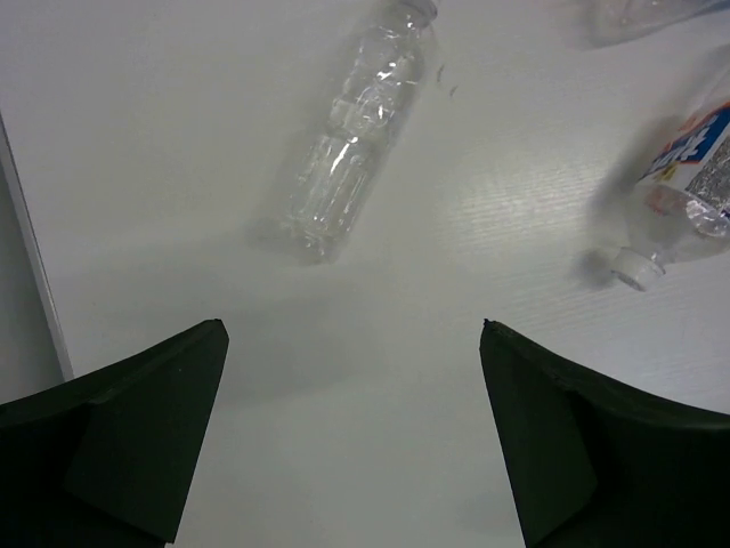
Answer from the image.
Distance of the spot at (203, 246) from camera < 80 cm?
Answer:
yes
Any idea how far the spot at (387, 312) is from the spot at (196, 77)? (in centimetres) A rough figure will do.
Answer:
24
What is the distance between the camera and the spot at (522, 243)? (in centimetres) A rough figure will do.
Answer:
35
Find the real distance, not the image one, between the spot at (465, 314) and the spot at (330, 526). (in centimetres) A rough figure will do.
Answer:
22
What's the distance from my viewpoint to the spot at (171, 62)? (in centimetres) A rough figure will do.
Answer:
35
